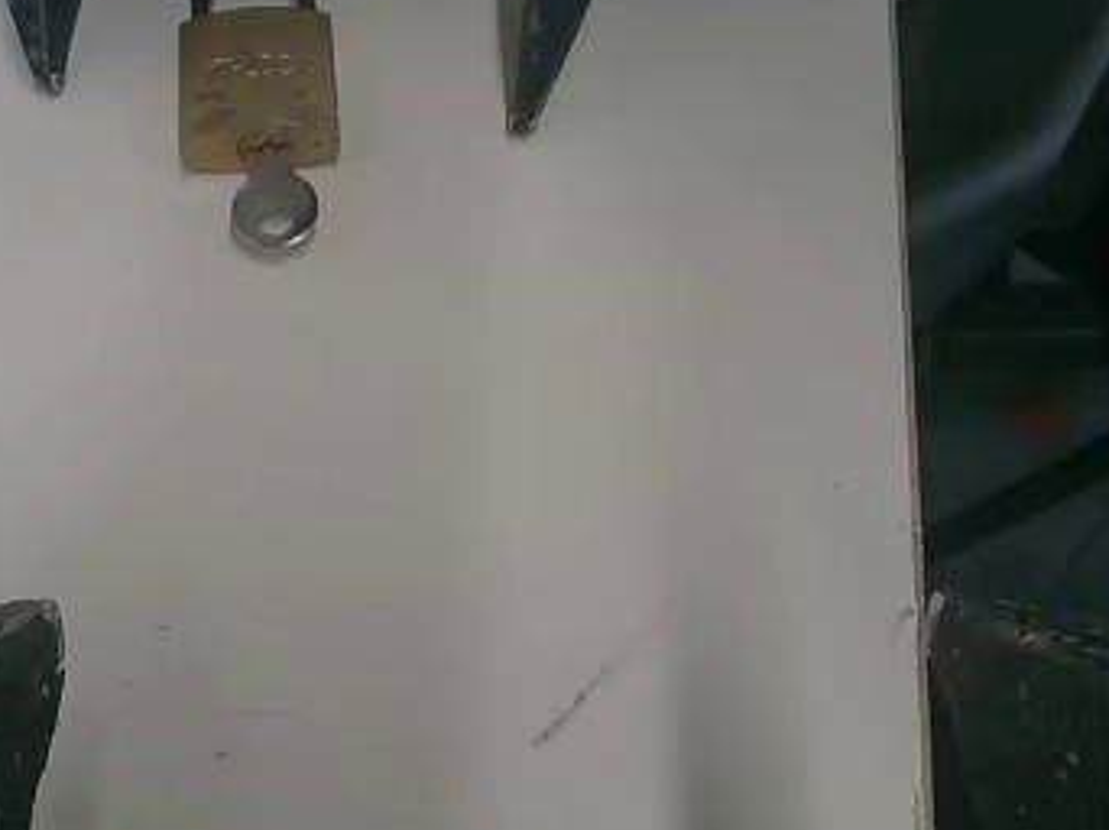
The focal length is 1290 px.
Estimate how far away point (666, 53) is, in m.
0.198
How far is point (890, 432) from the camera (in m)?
0.173
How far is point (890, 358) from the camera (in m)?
0.178
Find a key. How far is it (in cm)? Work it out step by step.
Location: (257, 115)
Edges: (179, 98), (335, 98)
Size in pixels = 335 - 179 = 156 px
Physical size: about 2.3 cm
Distance from the camera = focal length * physical size / size in pixels = 1290 * 2.3 / 156 = 19.0 cm
